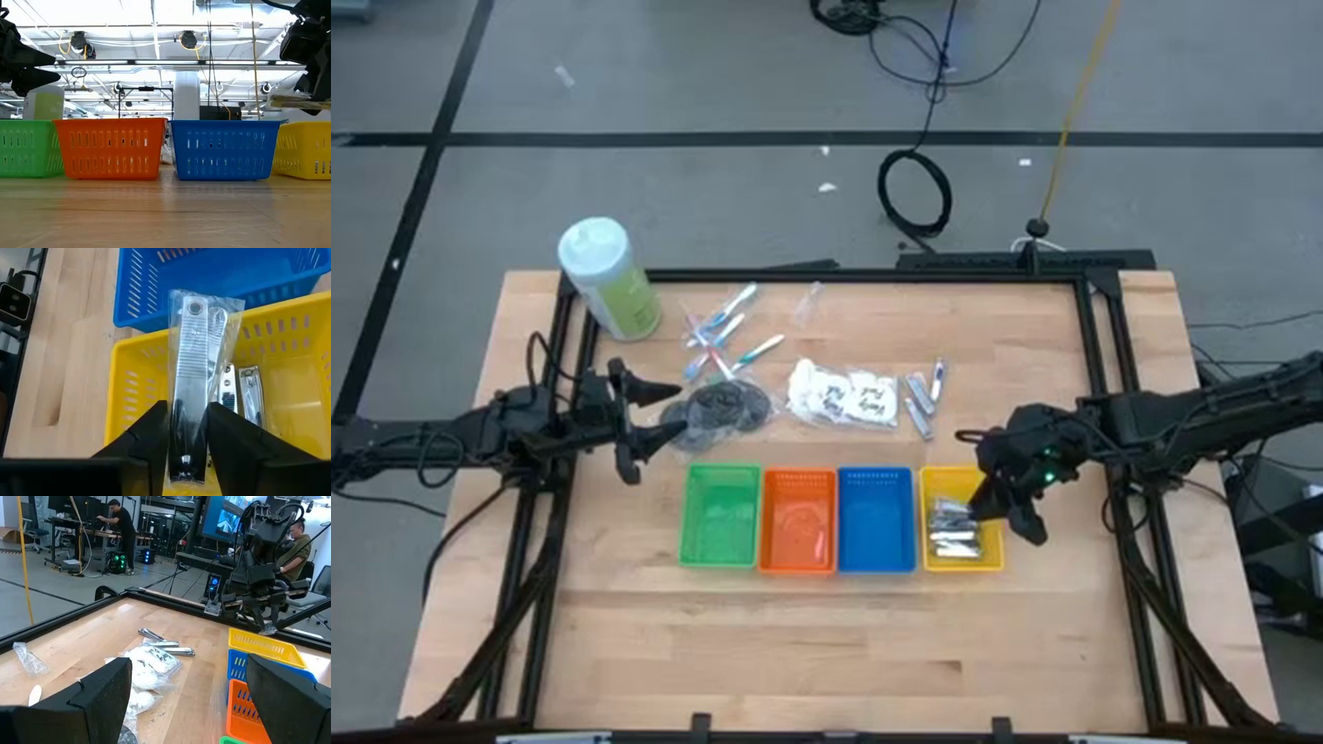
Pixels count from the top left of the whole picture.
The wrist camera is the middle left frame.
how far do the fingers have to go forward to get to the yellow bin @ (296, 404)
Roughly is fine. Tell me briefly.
About 5 cm.
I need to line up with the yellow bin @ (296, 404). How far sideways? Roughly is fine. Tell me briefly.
Best guess: 8 cm to the right.
